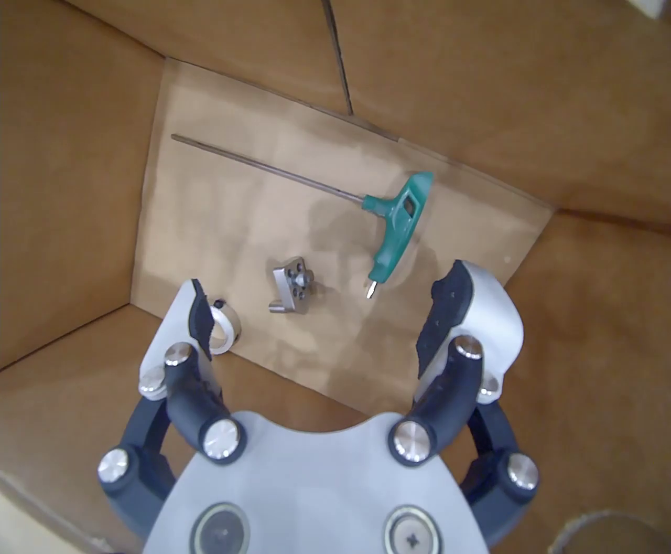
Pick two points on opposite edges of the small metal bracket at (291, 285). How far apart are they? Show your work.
True span ≈ 3.9 cm
Edges: (289, 313), (294, 258)
Span in pixels = √((294 - 289)² + (313 - 258)²) = 55 px
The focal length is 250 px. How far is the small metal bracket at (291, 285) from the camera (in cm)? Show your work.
Distance from the camera = focal length · true span / span in pixels = 250 · 3.9 / 55 = 17.7 cm
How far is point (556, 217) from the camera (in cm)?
14.7
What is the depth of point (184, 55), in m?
0.151
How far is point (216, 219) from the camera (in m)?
0.198
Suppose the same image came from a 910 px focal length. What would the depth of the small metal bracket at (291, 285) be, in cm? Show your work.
Distance from the camera = focal length · true span / span in pixels = 910 · 3.9 / 55 = 64.5 cm
